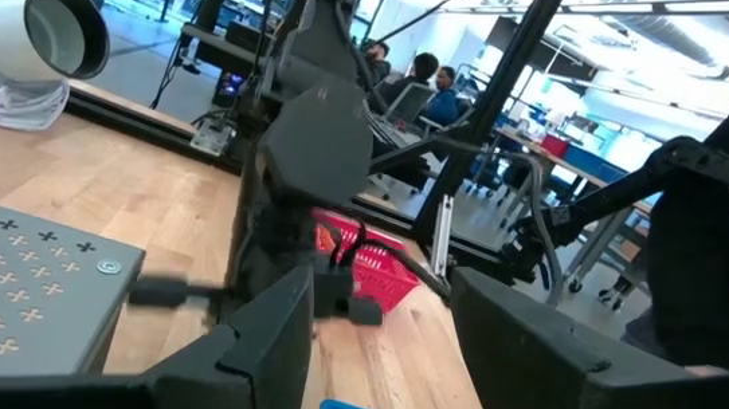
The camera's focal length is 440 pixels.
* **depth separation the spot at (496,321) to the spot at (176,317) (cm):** 29
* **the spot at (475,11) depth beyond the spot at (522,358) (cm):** 399
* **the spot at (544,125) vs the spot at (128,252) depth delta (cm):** 435
